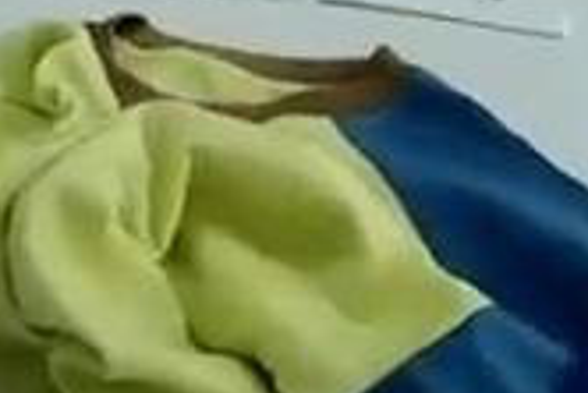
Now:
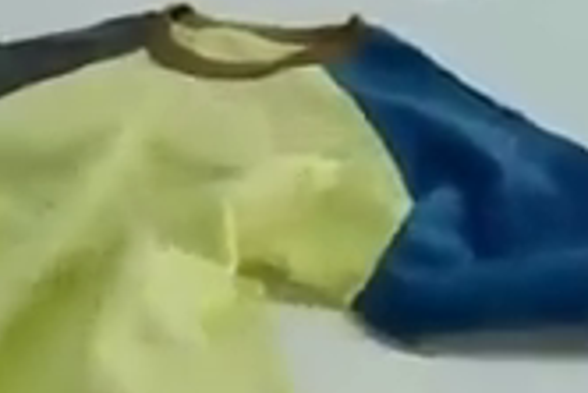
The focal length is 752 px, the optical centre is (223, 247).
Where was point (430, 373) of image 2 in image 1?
out of view
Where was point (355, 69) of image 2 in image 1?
[380, 125]
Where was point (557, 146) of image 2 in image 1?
out of view
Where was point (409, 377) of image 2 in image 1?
out of view
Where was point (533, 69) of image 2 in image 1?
out of view
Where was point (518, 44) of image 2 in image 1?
out of view
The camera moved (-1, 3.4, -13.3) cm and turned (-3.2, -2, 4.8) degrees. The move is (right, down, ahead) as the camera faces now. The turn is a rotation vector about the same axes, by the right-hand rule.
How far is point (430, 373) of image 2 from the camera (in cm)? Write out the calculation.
Match in image 1: out of view, so can't triangulate
Estimated depth ≈ 24.4 cm
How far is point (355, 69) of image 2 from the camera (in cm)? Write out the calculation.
Match in image 1: (380, 125)
Lens distortion: too large to triangulate
Estimated depth ≈ 37.4 cm
